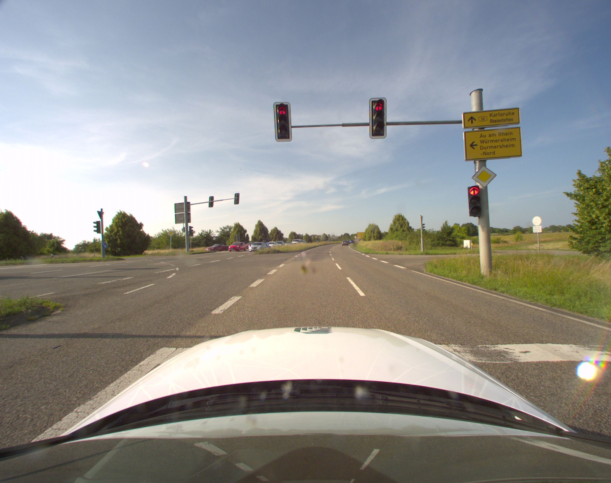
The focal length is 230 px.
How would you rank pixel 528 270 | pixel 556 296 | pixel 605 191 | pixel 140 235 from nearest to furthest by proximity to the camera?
pixel 556 296, pixel 528 270, pixel 605 191, pixel 140 235

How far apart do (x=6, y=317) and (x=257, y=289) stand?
5.06 meters

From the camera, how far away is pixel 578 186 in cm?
1188

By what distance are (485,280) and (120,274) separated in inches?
620

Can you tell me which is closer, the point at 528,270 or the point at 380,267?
the point at 528,270

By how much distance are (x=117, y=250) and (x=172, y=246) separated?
839 inches

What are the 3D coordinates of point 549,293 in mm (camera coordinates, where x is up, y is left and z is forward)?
(-1354, -6200, 5915)

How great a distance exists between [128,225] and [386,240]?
43.0 m

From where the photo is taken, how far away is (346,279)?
29.8 ft

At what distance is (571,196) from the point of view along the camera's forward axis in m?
12.3

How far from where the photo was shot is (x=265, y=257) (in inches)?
852

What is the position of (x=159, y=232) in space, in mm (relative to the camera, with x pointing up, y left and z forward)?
(2201, 42663, 64885)

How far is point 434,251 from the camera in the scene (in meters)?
24.4

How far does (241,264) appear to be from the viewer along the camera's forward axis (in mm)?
15505

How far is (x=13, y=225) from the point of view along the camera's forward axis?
34400 mm

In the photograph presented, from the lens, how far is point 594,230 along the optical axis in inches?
434

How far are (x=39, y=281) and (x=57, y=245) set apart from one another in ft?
225

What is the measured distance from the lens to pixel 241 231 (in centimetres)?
6723

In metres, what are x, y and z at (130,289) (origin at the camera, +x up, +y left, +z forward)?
(-1.59, 5.89, 7.49)

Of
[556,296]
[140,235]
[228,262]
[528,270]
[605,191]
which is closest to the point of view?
[556,296]

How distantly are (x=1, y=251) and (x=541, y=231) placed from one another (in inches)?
2419

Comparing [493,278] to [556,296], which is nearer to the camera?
[556,296]

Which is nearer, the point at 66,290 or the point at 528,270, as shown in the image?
the point at 66,290
